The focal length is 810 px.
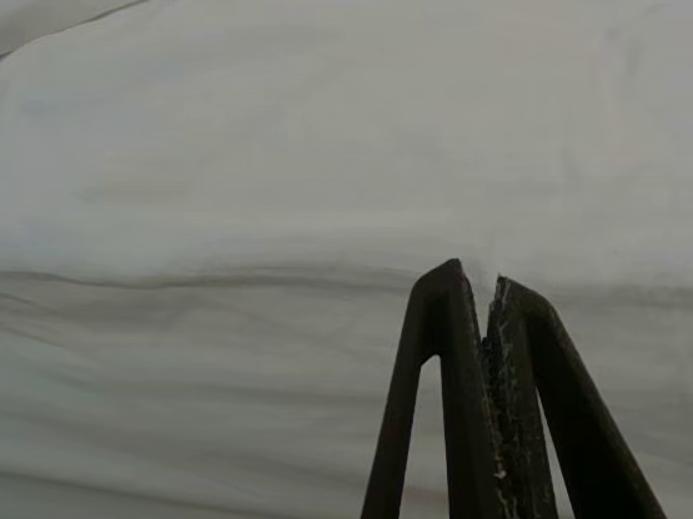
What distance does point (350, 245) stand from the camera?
1.079ft

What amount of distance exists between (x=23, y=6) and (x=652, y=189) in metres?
0.280

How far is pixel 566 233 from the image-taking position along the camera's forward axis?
0.322m

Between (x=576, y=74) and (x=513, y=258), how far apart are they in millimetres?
95

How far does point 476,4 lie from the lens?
0.390m

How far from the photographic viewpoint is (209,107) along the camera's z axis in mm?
357

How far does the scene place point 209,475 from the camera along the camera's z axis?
0.401 meters

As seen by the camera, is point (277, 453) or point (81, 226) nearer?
point (81, 226)

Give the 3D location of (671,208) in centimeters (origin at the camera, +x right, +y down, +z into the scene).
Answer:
(13.1, -2.1, 32.1)

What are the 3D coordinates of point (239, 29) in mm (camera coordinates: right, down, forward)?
(-46, -101, 378)

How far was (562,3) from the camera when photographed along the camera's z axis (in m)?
0.393

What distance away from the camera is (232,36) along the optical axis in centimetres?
37.5

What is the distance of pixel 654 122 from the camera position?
340 millimetres

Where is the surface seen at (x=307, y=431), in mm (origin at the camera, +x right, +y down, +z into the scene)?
(-18, 80, 376)

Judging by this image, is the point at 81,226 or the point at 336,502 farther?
the point at 336,502

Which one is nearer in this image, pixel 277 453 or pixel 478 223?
pixel 478 223

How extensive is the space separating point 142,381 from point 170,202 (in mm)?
86

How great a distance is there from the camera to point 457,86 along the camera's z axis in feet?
1.165

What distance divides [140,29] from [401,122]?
129 mm

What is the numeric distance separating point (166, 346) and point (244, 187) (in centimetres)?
7.9
